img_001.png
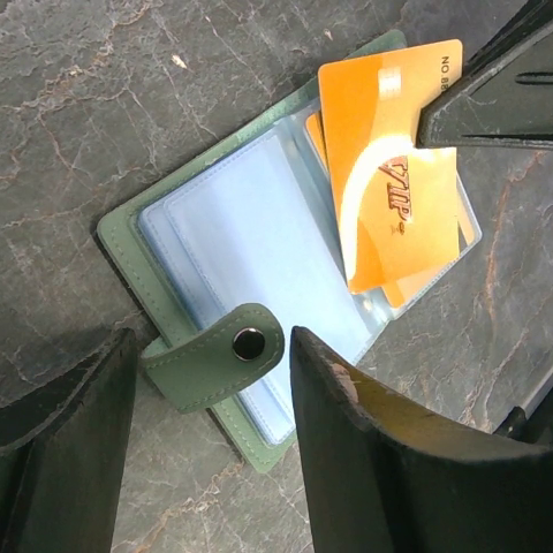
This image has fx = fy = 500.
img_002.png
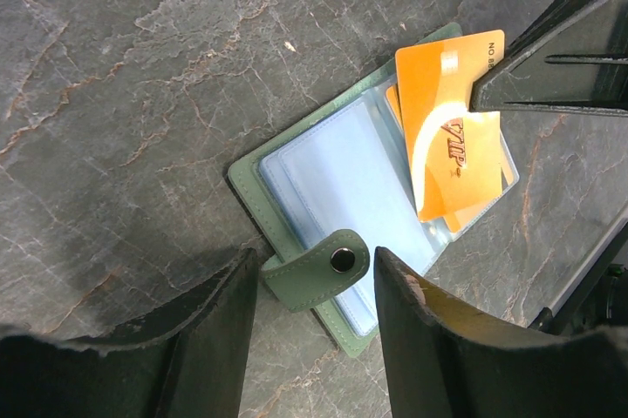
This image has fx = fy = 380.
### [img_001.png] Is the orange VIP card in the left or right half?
right

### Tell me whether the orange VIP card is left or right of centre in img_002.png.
right

